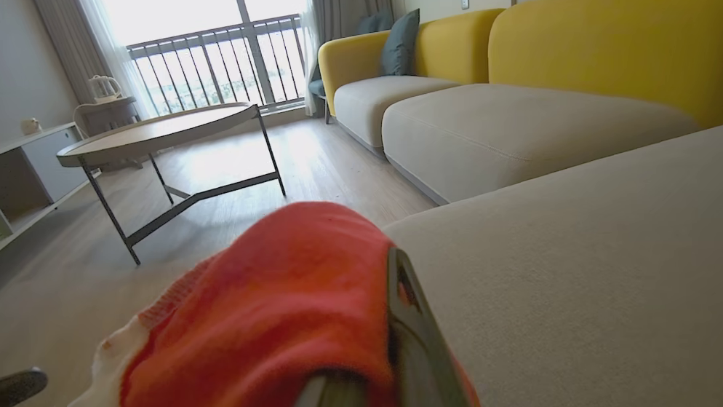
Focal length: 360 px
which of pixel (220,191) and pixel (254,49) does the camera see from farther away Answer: pixel (254,49)
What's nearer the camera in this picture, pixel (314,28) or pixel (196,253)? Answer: pixel (196,253)
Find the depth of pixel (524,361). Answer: 0.30 m
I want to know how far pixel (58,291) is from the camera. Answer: 1.40 m
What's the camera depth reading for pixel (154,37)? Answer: 3.13 m
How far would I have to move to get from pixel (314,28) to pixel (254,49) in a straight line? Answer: 0.60 m
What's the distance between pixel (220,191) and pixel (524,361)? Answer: 1.70 m
